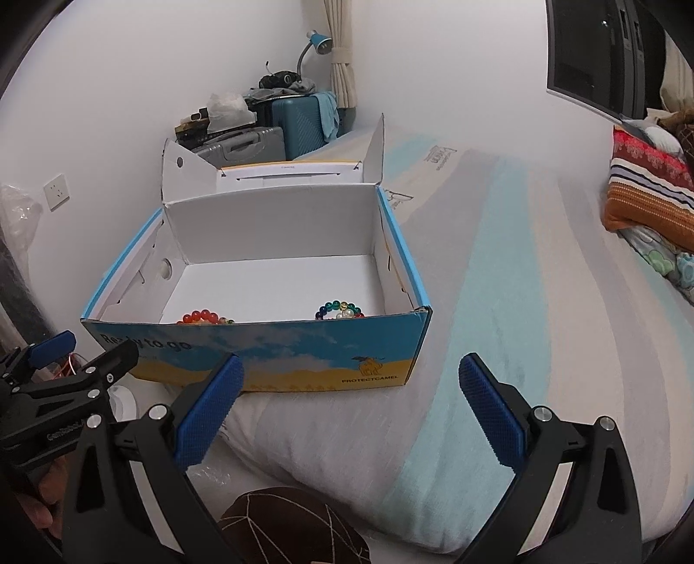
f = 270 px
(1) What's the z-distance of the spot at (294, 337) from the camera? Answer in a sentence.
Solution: The image puts the spot at (294, 337) at a depth of 18.7 cm.
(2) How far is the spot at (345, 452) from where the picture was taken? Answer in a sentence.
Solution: The depth of the spot at (345, 452) is 21.0 cm.
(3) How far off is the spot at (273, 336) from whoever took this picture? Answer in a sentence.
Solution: The spot at (273, 336) sits 18.4 cm from the camera.
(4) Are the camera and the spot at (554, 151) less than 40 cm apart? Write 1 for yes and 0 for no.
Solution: 0
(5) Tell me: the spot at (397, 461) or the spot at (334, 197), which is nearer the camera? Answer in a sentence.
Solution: In the comparison between the spot at (397, 461) and the spot at (334, 197), the closer to the camera is the spot at (397, 461).
